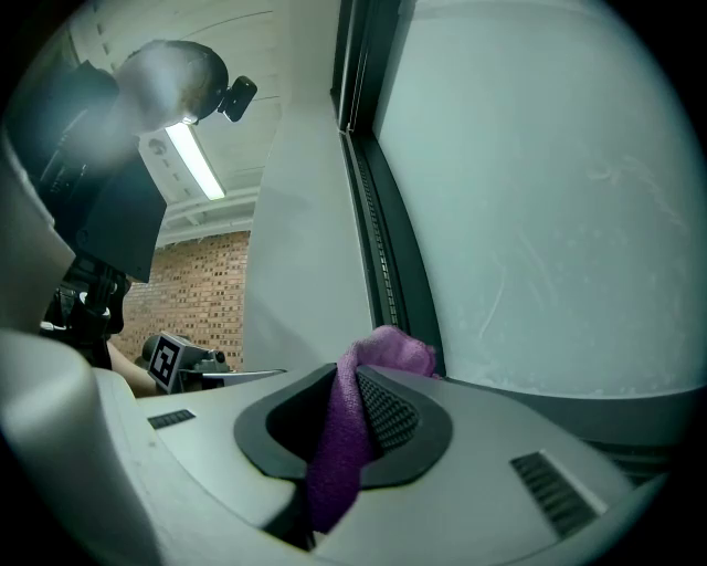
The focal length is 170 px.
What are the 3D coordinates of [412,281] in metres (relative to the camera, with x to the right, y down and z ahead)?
(0.106, 0.002, 0.292)

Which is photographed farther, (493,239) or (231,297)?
(231,297)

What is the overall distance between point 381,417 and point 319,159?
0.60m

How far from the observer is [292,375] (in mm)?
88

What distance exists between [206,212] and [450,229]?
8.807 ft

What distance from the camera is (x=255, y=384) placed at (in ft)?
0.23

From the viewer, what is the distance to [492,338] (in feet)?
0.51

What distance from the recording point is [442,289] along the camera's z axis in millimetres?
248

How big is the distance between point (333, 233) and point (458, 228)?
10.53 inches

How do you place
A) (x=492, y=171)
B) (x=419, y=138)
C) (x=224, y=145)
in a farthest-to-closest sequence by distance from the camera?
(x=224, y=145), (x=419, y=138), (x=492, y=171)

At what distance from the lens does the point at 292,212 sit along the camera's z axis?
0.39 meters

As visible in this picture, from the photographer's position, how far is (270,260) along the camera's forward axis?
1.152 feet

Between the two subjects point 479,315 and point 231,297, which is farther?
point 231,297

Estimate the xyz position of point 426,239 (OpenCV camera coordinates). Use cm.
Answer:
(13.1, -7.3, 28.0)

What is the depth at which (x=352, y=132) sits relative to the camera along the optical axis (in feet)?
1.48

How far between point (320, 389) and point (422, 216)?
305mm

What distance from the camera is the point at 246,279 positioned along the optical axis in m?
0.33
